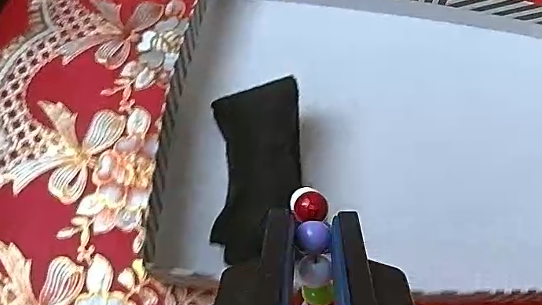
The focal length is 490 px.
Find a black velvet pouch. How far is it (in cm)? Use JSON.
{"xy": [256, 121], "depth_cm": 26.5}
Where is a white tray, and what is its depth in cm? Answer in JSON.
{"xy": [452, 111], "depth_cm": 33.1}
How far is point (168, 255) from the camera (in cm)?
24.5
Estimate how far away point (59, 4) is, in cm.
35.2
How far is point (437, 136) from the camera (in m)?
0.318
